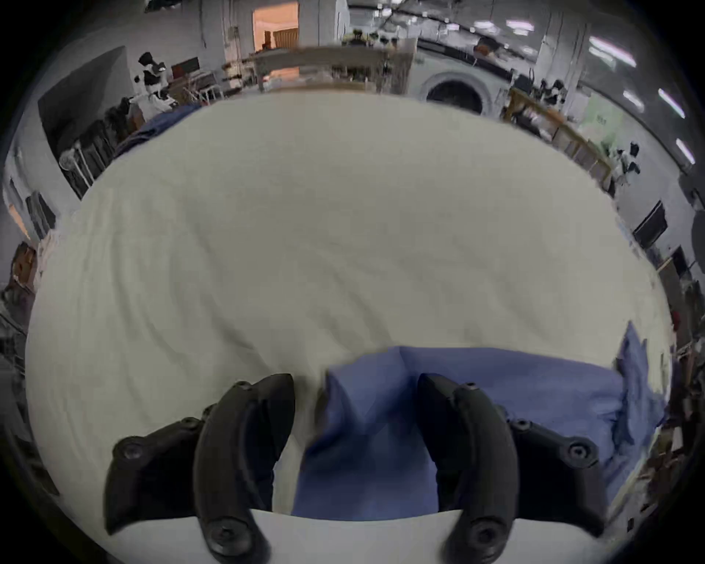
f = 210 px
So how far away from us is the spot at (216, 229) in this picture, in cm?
Depth: 15.2 centimetres.
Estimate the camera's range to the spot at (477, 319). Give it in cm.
I'd estimate 13.1 centimetres.
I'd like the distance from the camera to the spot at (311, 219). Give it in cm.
Its depth is about 16.2 centimetres.
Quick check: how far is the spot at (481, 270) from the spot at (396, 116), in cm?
Best guess: 35.3 centimetres.
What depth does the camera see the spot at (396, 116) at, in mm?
Around 316 millimetres.
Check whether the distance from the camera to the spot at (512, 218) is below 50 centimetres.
Yes.
